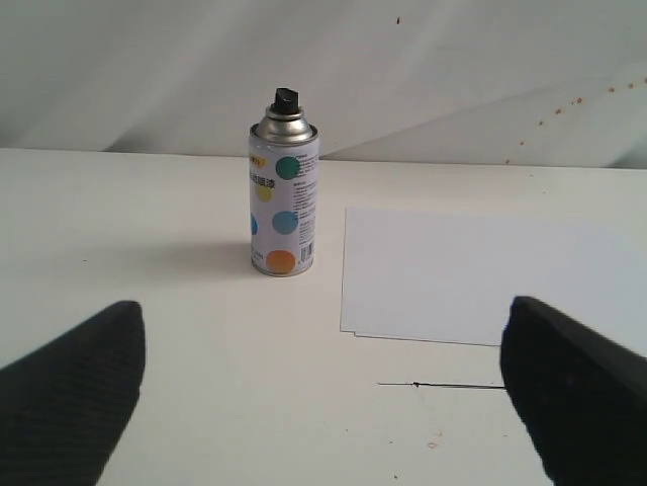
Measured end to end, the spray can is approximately 0.17 metres.
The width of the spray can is 0.06 metres.
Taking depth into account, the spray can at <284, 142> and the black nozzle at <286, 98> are 0.04 metres apart.
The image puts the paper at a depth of 0.47 metres.
